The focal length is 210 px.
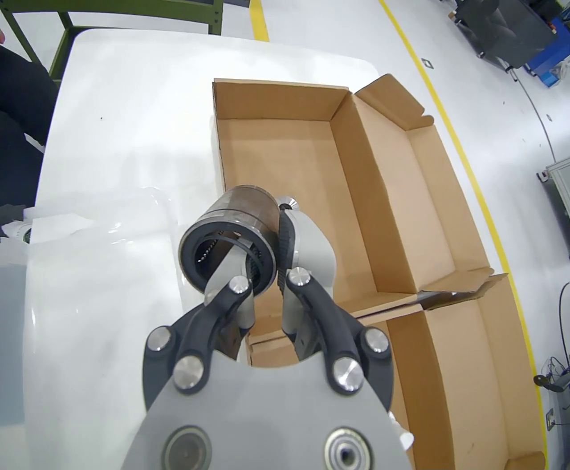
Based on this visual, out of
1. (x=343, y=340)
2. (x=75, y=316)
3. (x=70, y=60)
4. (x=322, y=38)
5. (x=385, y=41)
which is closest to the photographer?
(x=343, y=340)

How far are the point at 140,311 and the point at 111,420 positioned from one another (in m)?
0.115

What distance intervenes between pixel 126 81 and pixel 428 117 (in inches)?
21.72

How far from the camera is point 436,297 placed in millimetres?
242

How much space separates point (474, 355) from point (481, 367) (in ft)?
0.101

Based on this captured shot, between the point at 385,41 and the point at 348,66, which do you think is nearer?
the point at 348,66

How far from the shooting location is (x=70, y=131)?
0.279 metres

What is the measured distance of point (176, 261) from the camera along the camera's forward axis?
10.43 inches

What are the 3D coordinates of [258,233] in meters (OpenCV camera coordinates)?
(-0.010, 0.003, 0.107)

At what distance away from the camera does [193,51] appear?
36.4 centimetres

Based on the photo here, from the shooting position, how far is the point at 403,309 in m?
0.238

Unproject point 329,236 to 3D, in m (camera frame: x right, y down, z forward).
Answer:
(0.077, 0.014, 0.316)

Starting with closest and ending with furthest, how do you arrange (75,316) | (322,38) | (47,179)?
(75,316), (47,179), (322,38)

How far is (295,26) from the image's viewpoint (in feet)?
4.670

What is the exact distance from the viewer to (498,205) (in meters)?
1.377

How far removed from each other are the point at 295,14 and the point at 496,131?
1.942m

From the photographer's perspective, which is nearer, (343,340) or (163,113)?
(343,340)

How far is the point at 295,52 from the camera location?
0.418 m

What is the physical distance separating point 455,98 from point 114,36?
2337mm

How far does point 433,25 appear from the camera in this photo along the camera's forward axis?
204.1cm

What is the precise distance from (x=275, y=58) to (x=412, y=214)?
1.256ft

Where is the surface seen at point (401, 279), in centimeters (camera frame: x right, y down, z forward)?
(16.0, 6.8, 26.7)

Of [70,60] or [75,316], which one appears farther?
[70,60]
